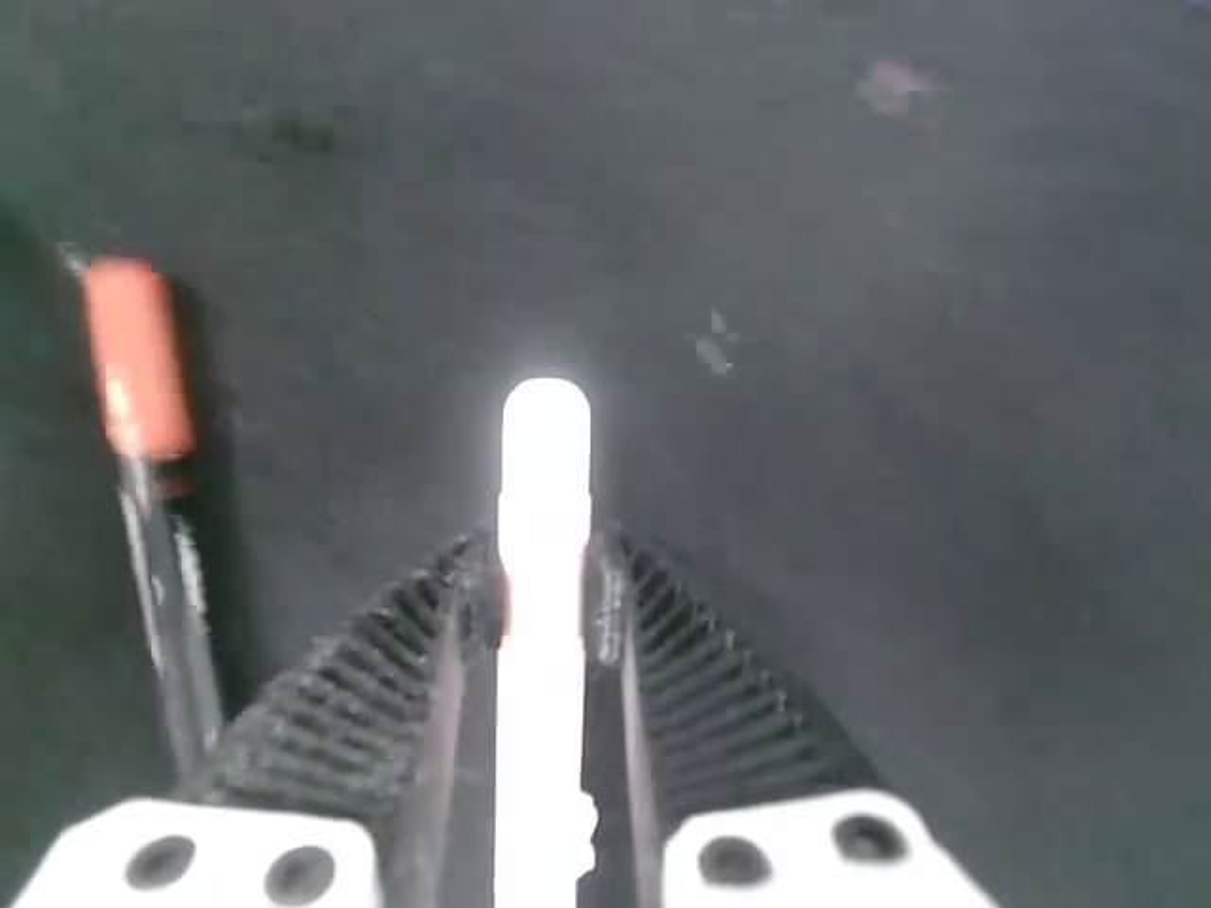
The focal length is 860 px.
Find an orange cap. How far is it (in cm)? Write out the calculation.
Pixel: (139, 379)
Edges: (121, 258), (155, 461)
Apparent size = sqrt((155 - 121)**2 + (461 - 258)**2) = 206 px
Physical size ~ 2.8 cm
Distance = focal length * physical size / apparent size = 860 * 2.8 / 206 = 11.7 cm
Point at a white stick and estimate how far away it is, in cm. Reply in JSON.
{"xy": [545, 456], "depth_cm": 12.3}
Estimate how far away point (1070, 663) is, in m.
0.136
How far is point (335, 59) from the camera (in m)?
0.112
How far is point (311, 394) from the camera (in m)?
0.124
